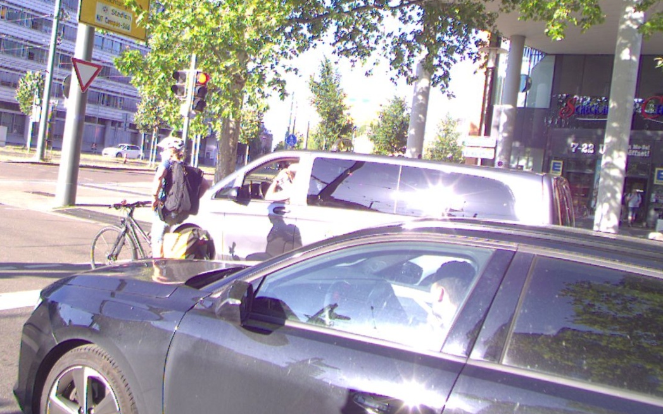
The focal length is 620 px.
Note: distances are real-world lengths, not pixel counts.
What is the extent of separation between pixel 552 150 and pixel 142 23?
27462 millimetres

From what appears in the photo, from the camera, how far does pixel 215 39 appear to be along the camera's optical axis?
15522mm

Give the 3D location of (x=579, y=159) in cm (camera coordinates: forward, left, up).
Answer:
(3698, -1393, 264)

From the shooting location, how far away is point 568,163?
118 ft

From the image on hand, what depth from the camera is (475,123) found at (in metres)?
40.2

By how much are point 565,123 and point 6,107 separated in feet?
182

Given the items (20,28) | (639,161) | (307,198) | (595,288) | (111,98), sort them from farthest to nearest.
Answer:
(111,98) > (20,28) > (639,161) > (307,198) > (595,288)

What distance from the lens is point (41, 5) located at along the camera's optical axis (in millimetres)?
64701

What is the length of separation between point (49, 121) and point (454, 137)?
34.9 meters

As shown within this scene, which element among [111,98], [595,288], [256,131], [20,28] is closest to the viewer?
[595,288]

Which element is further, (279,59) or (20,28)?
(20,28)

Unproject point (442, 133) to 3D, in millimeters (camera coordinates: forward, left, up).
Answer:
(53841, -9246, 6020)

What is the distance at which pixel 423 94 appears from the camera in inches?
1215

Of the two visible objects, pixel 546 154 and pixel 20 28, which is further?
pixel 20 28

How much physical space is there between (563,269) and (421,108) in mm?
29469

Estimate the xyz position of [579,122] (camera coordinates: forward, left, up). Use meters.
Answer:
(38.75, -14.64, 4.93)

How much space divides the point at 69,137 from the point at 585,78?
2214 inches

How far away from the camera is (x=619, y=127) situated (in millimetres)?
23858

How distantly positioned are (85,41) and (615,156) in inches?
2506

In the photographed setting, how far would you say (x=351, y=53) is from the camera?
60.3 feet

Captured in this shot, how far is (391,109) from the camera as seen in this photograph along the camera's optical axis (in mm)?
46622

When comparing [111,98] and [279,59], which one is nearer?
[279,59]

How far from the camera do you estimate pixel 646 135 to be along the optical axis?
32952 mm
